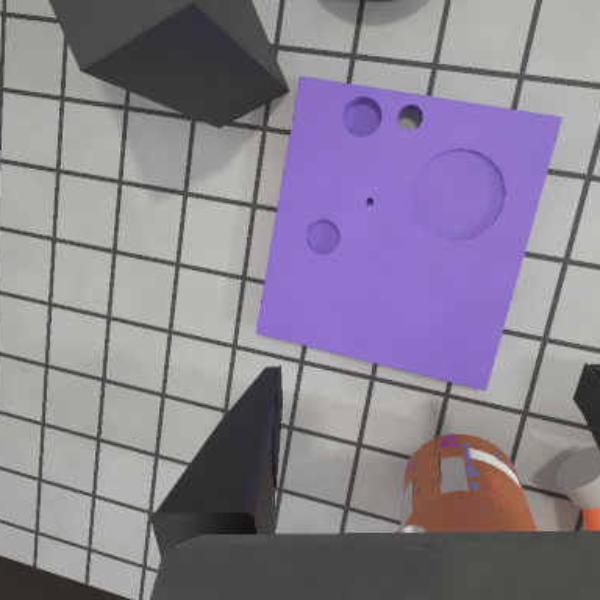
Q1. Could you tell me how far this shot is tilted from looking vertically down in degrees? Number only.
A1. 17

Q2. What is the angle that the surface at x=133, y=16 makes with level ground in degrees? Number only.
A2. 0

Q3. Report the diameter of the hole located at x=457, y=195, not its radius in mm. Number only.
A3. 47

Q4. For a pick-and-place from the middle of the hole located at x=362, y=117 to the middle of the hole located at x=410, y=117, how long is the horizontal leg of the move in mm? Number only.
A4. 25

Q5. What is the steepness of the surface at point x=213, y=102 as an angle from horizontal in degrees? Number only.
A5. 90

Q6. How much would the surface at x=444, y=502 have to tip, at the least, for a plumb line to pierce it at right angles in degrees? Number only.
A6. 90

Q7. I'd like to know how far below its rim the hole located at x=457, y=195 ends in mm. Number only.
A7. 3

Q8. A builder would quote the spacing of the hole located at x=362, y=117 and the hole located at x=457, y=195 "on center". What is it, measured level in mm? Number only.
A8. 65

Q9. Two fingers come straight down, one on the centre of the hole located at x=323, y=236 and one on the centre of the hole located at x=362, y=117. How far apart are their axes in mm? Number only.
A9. 66

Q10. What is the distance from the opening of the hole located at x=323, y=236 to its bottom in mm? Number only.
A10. 6

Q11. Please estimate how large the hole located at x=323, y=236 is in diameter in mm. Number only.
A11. 19

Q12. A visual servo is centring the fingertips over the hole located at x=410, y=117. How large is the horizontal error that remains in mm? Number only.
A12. 93

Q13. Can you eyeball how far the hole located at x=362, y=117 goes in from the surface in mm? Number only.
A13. 8

